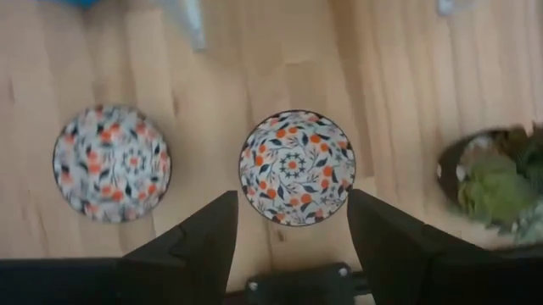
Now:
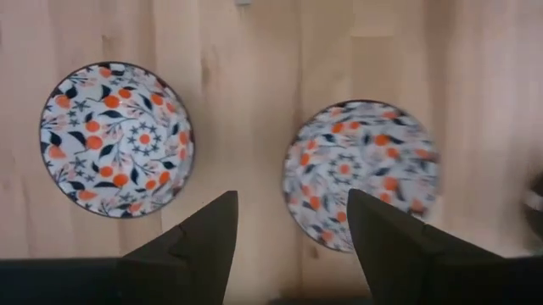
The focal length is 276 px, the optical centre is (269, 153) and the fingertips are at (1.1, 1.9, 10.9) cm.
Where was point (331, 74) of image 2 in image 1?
[272, 94]
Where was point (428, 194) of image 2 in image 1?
[351, 174]
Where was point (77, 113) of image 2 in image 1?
[80, 148]
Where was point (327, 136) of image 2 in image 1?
[274, 141]
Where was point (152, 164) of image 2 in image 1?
[141, 180]
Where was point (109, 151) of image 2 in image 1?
[107, 173]
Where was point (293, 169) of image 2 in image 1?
[248, 169]
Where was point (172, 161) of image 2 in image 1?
[157, 176]
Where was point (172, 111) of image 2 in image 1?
[152, 136]
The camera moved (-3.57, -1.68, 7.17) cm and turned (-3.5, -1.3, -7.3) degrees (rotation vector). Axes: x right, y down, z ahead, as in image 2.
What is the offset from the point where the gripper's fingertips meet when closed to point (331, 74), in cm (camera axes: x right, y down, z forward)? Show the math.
Same point in image 1: (272, 94)
Lens distortion: small
With the camera's turn undone = (272, 94) rotated by (3.5, 1.3, 7.3) degrees = (287, 77)
Disparity in x = 287 - 331 = -44 px
Pixels from centre = 287 - 269 = 18 px
Depth = (focal length * move right - pixels from centre * move ahead) / disparity = (276 * (-3.57) - 18 * 7.17) / (-44) = (-985.32 - 129.06) / (-44) = -1114.38 / (-44) = 25.3 cm
Right of the camera = (x - centre x) * depth / focal length = (331 - 269) * 25.3 / 276 = 5.7 cm
Down from the camera = (y - centre y) * depth / focal length = (74 - 153) * 25.3 / 276 = -7.2 cm
From the fingertips = (right, down, depth) - fingertips = (5.7, -7.2, 25.3) - (1.1, 1.9, 10.9) = (4.6, -9.1, 14.4) cm
If I closed now, would that point be between the fingertips? no
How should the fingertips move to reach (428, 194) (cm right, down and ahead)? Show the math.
Same point in image 1: (351, 174)
Lens distortion: small
With the camera's turn undone = (351, 174) rotated by (3.5, 1.3, 7.3) degrees = (355, 168)
Disparity in x = 355 - 428 = -73 px
Pixels from centre = 355 - 269 = 86 px
Depth = (focal length * move right - pixels from centre * move ahead) / disparity = (276 * (-3.57) - 86 * 7.17) / (-73) = (-985.32 - 616.62) / (-73) = -1601.94 / (-73) = 21.9 cm
Right of the camera ≈ 12.8 cm
Down from the camera ≈ 3.3 cm
From the fingertips = (right, down, depth) - fingertips = (12.8, 3.3, 21.9) - (1.1, 1.9, 10.9) = (11.7, 1.4, 11.0) cm
If I closed now, would that point be between the fingertips? no
